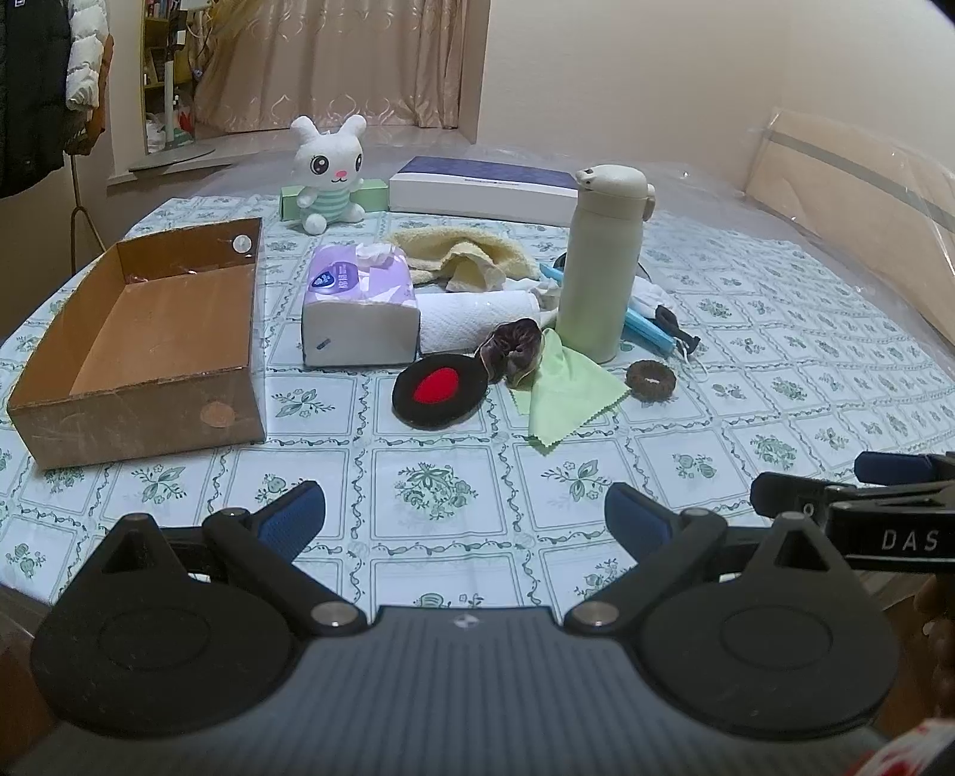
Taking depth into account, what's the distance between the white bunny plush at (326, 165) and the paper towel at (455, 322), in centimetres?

~36.8 cm

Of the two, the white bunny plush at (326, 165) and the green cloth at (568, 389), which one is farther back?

the white bunny plush

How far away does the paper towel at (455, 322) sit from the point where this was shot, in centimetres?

~39.5 cm

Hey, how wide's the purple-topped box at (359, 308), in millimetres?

~91 mm

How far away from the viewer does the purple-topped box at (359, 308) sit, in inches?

~13.4 in

